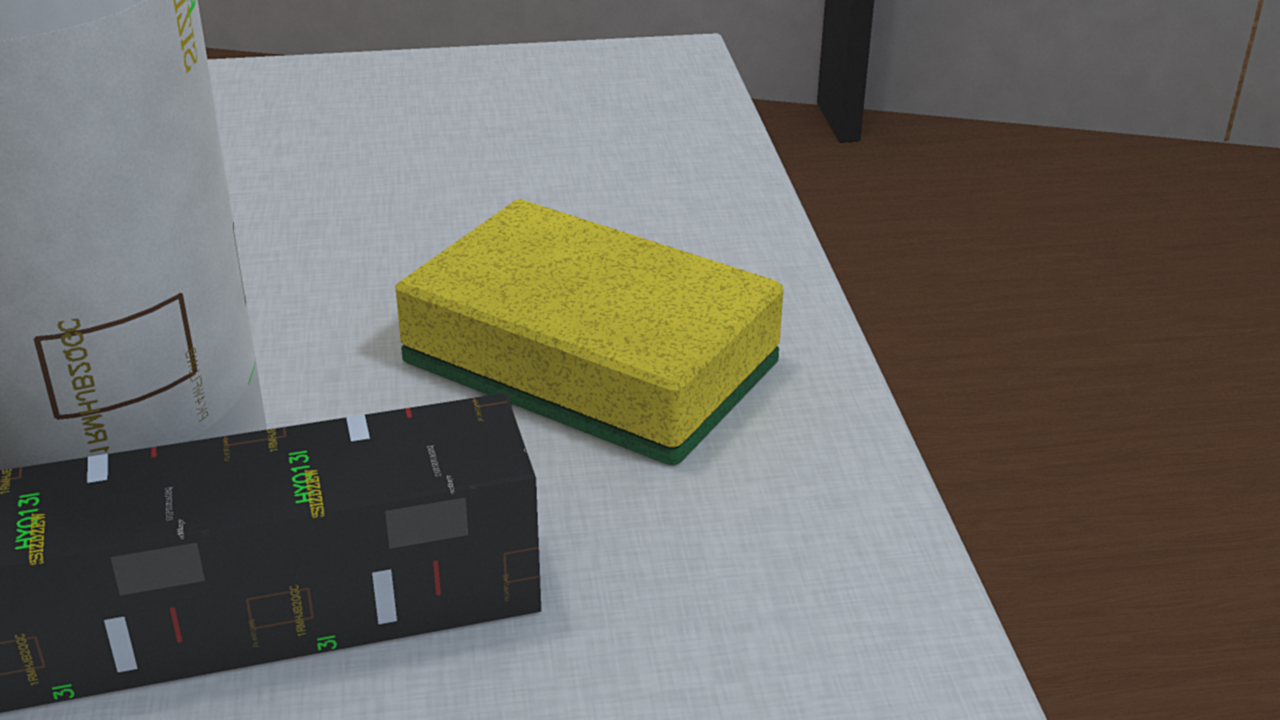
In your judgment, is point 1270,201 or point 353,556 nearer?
point 353,556

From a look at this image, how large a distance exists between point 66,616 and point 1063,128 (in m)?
2.43

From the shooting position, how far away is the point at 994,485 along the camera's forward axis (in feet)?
5.96

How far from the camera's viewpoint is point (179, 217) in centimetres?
37.0

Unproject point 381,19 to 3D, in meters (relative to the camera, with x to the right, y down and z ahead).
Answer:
(-0.459, -0.604, 2.737)

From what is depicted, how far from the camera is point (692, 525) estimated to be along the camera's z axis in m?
0.43

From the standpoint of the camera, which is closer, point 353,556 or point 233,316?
point 353,556

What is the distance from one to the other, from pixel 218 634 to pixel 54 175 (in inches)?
4.61

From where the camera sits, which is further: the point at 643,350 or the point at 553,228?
the point at 553,228

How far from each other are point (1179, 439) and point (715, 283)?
1554mm

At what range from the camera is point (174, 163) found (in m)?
0.36

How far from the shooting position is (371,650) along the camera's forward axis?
39.2 cm

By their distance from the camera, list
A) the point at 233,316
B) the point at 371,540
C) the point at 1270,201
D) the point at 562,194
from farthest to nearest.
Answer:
the point at 1270,201
the point at 562,194
the point at 233,316
the point at 371,540

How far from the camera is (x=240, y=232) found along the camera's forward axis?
0.56 meters

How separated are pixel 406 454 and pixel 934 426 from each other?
62.43 inches

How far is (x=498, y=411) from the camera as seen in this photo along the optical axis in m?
0.40

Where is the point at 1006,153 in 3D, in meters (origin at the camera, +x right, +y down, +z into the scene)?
(0.598, -0.337, 2.516)

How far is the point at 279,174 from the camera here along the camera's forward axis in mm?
601

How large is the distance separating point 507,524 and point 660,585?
5.2 centimetres

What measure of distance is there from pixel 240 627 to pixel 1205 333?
1.92 m

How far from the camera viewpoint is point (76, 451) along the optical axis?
1.252 ft

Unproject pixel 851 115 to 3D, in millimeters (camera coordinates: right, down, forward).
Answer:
(345, -398, 2512)

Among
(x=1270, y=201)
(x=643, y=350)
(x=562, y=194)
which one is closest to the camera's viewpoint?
(x=643, y=350)
